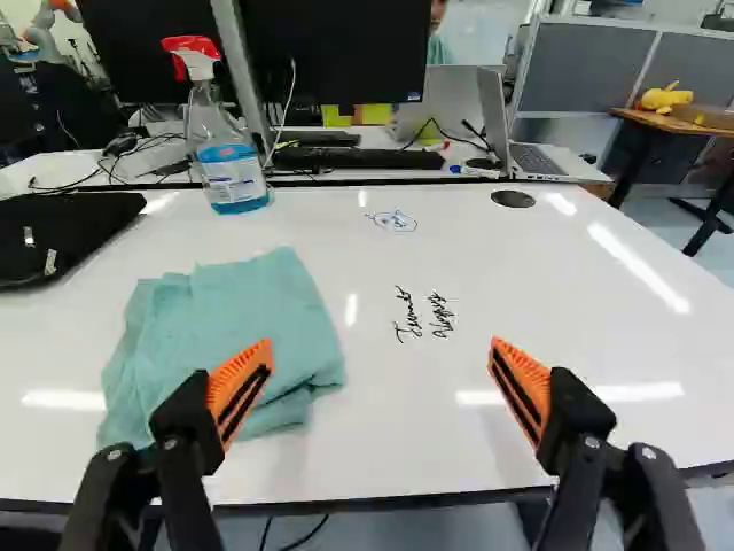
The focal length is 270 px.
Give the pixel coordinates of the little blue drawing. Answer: (392,222)
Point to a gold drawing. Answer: Not visible
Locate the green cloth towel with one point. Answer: (258,316)
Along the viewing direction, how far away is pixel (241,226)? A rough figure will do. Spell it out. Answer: Fifty centimetres
